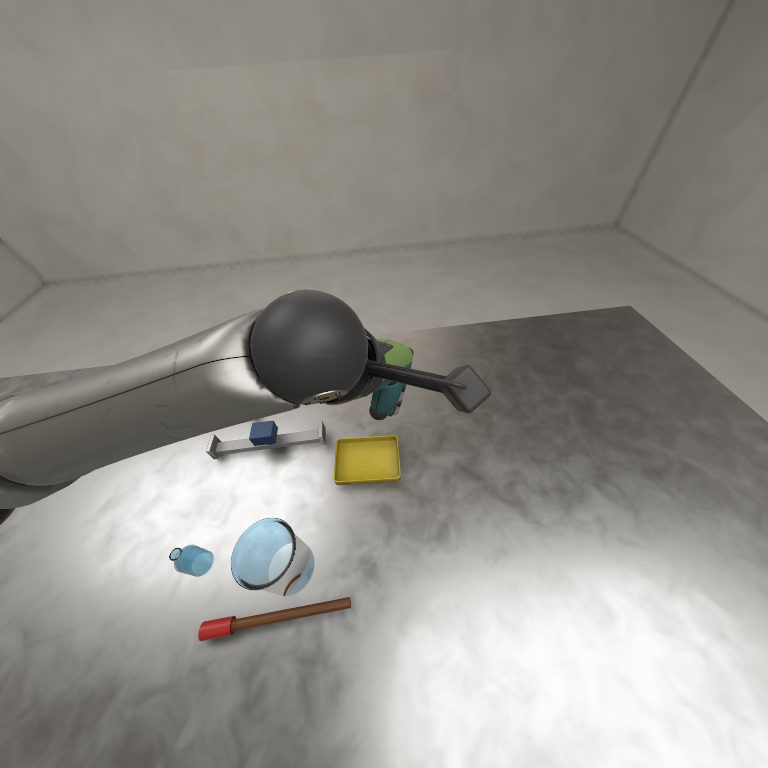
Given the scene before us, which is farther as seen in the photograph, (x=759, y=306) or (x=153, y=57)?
(x=759, y=306)

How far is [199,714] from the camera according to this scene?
43.5 centimetres

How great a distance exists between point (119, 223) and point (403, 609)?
3.956 metres

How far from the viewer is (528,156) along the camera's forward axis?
2772mm

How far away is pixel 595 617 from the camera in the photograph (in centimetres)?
48.5

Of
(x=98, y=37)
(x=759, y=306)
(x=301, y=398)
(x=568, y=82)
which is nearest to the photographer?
(x=301, y=398)

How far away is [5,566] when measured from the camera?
1.898ft

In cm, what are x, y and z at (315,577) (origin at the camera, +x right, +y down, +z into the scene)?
(-12.8, 36.3, 54.1)

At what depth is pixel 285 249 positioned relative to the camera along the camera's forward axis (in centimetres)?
314.8

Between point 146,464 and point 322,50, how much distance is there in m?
3.009

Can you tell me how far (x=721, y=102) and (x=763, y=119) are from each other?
1.322ft

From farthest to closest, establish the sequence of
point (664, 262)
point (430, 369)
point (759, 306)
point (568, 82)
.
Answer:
1. point (664, 262)
2. point (568, 82)
3. point (759, 306)
4. point (430, 369)

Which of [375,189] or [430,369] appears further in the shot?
[375,189]

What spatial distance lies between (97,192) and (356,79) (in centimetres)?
246.7

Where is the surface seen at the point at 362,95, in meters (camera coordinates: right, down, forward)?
(-0.173, -2.324, 2.326)

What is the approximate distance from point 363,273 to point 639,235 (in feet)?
9.839

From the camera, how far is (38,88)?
82.66 inches

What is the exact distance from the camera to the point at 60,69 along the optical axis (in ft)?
6.715

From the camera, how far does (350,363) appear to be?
16.9 cm

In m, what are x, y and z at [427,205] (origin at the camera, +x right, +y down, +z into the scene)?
(0.450, -1.847, 2.988)

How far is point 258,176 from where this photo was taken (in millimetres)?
2639

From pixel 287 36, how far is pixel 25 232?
299.5cm

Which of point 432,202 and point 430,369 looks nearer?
point 430,369
